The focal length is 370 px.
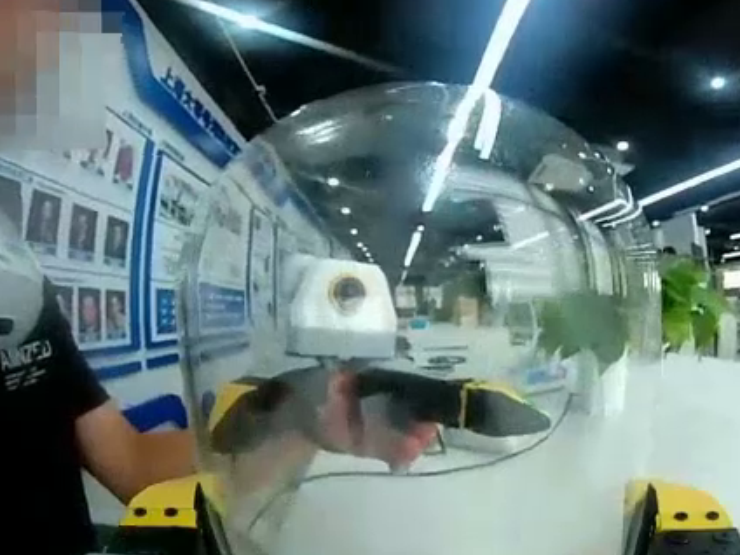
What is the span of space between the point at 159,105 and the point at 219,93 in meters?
0.857

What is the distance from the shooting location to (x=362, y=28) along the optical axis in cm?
222.0

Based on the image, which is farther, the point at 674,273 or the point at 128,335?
the point at 128,335

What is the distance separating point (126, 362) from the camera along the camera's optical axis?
4.887 feet

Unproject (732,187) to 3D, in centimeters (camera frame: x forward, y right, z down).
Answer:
(271.5, 422.4, -122.7)

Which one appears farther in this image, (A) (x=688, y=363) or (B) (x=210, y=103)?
(B) (x=210, y=103)

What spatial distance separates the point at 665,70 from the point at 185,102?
11.389 feet

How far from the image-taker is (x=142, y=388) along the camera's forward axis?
1.583 metres

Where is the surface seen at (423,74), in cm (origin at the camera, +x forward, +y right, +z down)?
(264.8, 37.0, -165.2)

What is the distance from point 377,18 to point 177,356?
253.1 centimetres

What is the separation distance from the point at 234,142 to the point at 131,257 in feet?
5.496

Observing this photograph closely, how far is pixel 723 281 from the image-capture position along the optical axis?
347.5 cm

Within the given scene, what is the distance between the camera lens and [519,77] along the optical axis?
2.539 metres

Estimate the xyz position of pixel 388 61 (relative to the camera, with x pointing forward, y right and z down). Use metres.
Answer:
(2.556, 0.084, -1.698)

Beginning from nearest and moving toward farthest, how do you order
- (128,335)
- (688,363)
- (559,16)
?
(688,363)
(128,335)
(559,16)

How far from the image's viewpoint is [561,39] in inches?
78.50

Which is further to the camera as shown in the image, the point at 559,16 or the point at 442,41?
the point at 442,41

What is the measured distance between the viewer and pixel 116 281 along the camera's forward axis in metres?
1.461

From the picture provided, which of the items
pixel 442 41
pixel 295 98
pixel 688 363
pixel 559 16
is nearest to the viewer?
pixel 688 363

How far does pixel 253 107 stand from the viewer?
302.8 cm

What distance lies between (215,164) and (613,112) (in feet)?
11.143

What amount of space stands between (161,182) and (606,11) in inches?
116.45

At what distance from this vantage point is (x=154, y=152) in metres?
1.751
